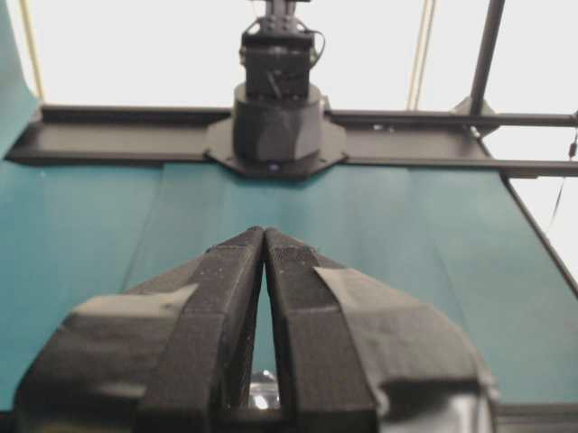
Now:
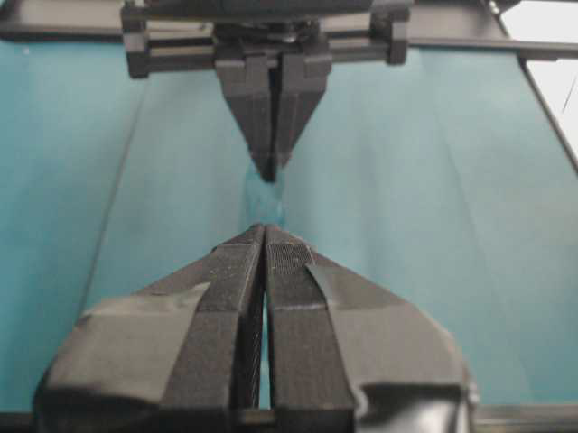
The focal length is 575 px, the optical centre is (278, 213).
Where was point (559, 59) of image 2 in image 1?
[539, 176]
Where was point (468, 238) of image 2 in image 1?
[463, 338]
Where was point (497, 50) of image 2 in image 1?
[481, 168]
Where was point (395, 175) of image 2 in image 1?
[389, 280]
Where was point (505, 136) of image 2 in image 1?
[493, 244]
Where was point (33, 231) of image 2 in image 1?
[36, 334]
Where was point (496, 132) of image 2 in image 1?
[484, 240]
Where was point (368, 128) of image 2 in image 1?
[362, 238]
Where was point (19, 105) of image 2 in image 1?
[31, 219]
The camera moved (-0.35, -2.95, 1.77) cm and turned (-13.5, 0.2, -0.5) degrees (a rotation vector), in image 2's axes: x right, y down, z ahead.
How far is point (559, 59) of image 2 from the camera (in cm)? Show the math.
Same point in image 1: (539, 176)
Lens distortion: small
With the camera's turn undone = (539, 176) rotated by (13.5, -0.2, 0.5) degrees = (549, 38)
Parallax in y = 38 - 59 = -21 px
Pixels from centre = 38 - 213 = -175 px
Depth = (focal length * move down - pixels from centre * move ahead) / parallax = (575 * (-2.95) - (-175) * 1.77) / (-21) = (-1696.25 - (-309.75)) / (-21) = -1386.5 / (-21) = 66.0 cm
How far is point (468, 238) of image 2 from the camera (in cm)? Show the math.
Same point in image 1: (463, 338)
Lens distortion: small
With the camera's turn undone = (463, 338) rotated by (13.5, -0.2, 0.5) degrees = (456, 202)
Parallax in y = 202 - 238 = -36 px
Pixels from centre = 202 - 213 = -11 px
Depth = (focal length * move down - pixels from centre * move ahead) / parallax = (575 * (-2.95) - (-11) * 1.77) / (-36) = (-1696.25 - (-19.47)) / (-36) = -1676.78 / (-36) = 46.6 cm
